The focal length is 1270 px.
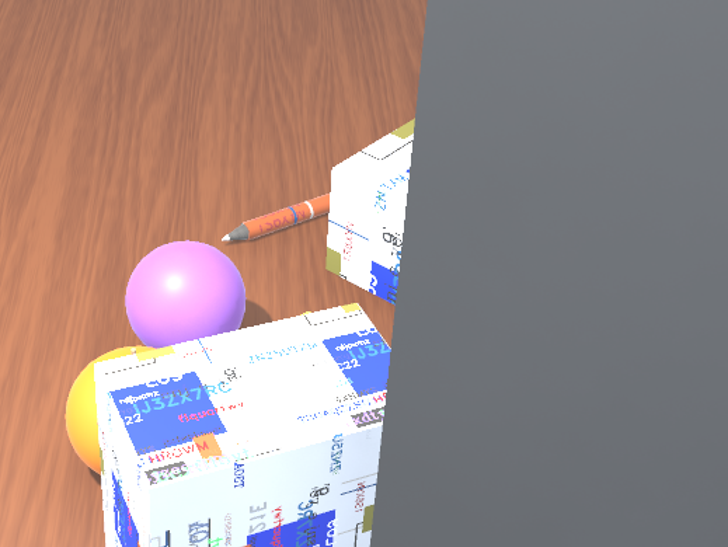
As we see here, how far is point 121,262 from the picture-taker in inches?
31.21

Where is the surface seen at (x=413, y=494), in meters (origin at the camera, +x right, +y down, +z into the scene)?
(0.016, 0.070, 0.406)

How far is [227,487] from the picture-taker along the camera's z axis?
0.419 meters

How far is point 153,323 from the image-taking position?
685mm

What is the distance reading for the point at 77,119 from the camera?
0.930 meters

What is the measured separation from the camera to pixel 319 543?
0.456 meters

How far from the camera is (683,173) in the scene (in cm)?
31.8

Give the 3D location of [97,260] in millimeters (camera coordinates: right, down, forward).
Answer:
(-166, -8, 793)

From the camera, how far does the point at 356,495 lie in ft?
1.477

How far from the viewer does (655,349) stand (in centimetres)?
35.0

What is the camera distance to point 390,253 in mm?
758
